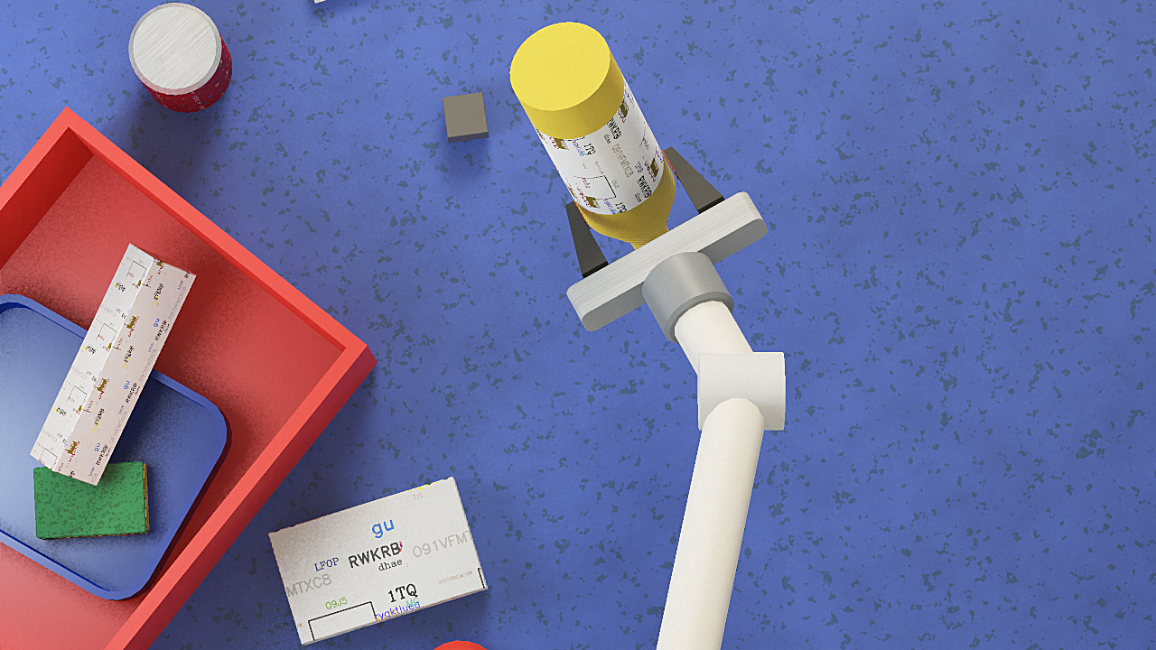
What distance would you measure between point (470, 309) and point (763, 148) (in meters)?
0.274

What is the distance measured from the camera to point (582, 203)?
3.018 metres

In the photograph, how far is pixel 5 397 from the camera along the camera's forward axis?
3251mm

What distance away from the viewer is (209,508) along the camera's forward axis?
127.79 inches

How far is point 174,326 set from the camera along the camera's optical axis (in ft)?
10.692

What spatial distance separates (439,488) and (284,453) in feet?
0.486

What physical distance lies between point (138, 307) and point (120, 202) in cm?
14.5

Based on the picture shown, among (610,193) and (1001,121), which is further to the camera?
(1001,121)

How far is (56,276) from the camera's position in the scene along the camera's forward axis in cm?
326.2

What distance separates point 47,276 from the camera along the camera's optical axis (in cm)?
326.2

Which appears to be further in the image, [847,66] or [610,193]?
[847,66]

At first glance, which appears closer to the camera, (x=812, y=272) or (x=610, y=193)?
(x=610, y=193)

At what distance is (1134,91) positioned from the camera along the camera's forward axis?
328.1 cm

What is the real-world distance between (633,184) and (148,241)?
480 mm

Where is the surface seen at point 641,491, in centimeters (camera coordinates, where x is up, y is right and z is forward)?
(-13.6, 5.2, 325.1)

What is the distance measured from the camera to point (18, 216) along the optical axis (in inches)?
125.04

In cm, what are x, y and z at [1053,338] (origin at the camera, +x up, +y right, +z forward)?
(-1.1, 38.8, 326.3)
